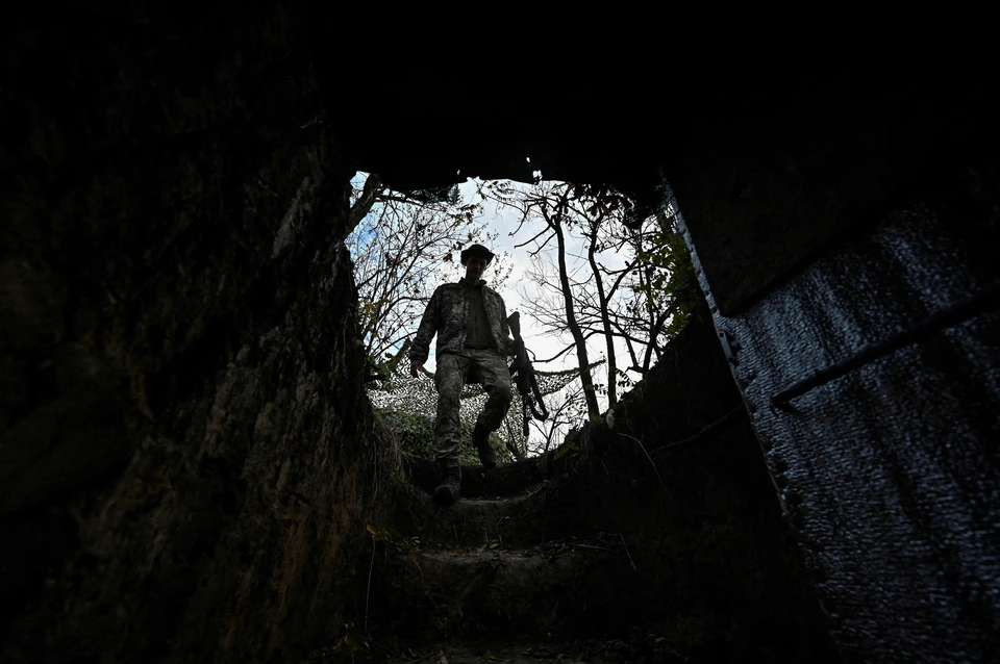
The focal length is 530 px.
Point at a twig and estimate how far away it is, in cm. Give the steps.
Pixel: (369, 583)
Edge pixels: (365, 631), (374, 535)
Size in the image = √((374 − 365)² + (631 − 535)²) = 96 px
Actual size ≈ 39.0 cm
Depth = focal length × actual size ÷ size in the image = 530 × 39.0 ÷ 96 = 215.3 cm
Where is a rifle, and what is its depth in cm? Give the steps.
Pixel: (525, 375)
Edge pixels: (511, 313), (527, 434)
Size in the image = √((527 − 511)² + (434 − 313)²) = 122 px
Actual size ≈ 89.1 cm
Depth = focal length × actual size ÷ size in the image = 530 × 89.1 ÷ 122 = 387.1 cm
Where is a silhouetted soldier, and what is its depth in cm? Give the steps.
Pixel: (464, 363)
Edge pixels: (451, 503), (472, 245)
Size in the image = √((472 − 451)² + (503 − 245)²) = 259 px
Actual size ≈ 173.6 cm
Depth = focal length × actual size ÷ size in the image = 530 × 173.6 ÷ 259 = 355.2 cm
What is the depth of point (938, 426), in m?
1.19
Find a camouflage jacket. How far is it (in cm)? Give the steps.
Pixel: (454, 322)
Edge pixels: (417, 330), (506, 311)
Size in the image = √((506 − 417)² + (330 − 311)²) = 91 px
Actual size ≈ 62.3 cm
Depth = focal length × actual size ÷ size in the image = 530 × 62.3 ÷ 91 = 362.8 cm
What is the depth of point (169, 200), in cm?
121.0
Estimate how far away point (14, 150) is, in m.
1.04
